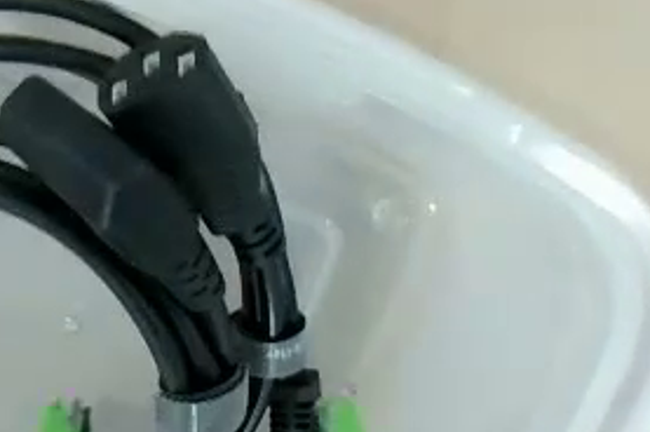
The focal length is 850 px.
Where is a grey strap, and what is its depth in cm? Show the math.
Location: (202, 419)
Endpoints: (157, 428), (247, 399)
Size in the image = sqrt((247 - 157)^2 + (428 - 399)^2) = 95 px
Actual size ≈ 2.2 cm
Distance from the camera = focal length * actual size / size in the image = 850 * 2.2 / 95 = 19.7 cm
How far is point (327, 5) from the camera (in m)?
0.235
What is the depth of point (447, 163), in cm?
24.5
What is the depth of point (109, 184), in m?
0.155
